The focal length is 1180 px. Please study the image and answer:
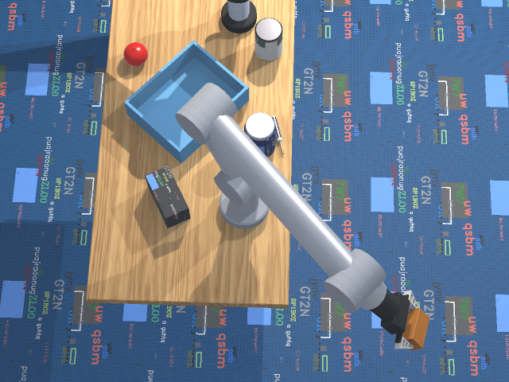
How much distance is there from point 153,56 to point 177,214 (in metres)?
0.494

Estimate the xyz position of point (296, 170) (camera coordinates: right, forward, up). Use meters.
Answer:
(0.140, 3.954, 0.068)

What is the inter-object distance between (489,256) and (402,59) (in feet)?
2.527

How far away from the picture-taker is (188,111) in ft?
8.627

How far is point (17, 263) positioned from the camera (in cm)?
383.6

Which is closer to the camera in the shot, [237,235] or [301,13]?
[237,235]

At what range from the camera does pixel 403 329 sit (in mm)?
2680

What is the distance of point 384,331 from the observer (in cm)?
374.2

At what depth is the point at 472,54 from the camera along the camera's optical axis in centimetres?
411.8

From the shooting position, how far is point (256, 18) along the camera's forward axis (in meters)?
3.204

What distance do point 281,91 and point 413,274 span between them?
971 millimetres

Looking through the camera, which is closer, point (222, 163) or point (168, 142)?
point (222, 163)

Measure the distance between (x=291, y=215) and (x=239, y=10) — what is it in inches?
29.71

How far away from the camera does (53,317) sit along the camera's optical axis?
148.24 inches

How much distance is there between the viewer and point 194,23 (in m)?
3.214

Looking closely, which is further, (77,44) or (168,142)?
(77,44)

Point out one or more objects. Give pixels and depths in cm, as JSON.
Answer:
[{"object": "box", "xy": [168, 196], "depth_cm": 294.2}, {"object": "bin", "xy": [176, 91], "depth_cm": 313.2}]

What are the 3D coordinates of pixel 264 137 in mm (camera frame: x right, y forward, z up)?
(25, 2944, 134)
